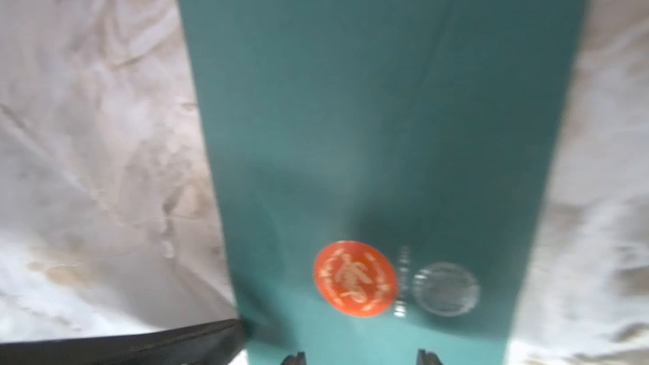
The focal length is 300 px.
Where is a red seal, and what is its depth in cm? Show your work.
Location: (354, 272)
Opposite edges: (321, 251), (390, 306)
Span in the image = √((390 − 321)² + (306 − 251)²) = 88 px
Physical span ≈ 3.1 cm
Depth = focal length × physical span / span in the image = 300 × 3.1 / 88 = 10.6 cm
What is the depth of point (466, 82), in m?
0.079
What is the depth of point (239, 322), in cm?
13.2
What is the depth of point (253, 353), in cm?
14.2
